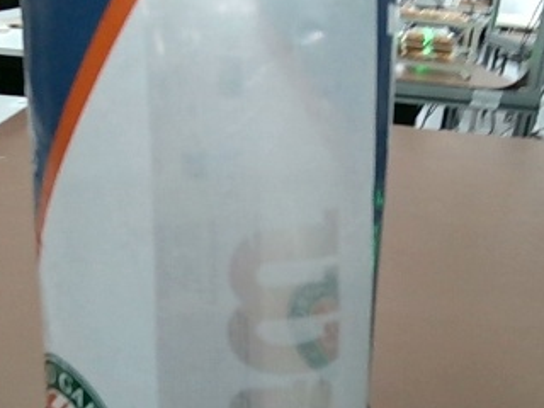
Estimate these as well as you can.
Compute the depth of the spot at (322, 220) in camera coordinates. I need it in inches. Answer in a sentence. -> The camera sees the spot at (322, 220) at a depth of 4.1 in.
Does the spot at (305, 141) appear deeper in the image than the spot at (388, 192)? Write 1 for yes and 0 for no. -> 0
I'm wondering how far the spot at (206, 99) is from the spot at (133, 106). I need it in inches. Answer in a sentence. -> The distance of the spot at (133, 106) from the spot at (206, 99) is about 0.4 in.
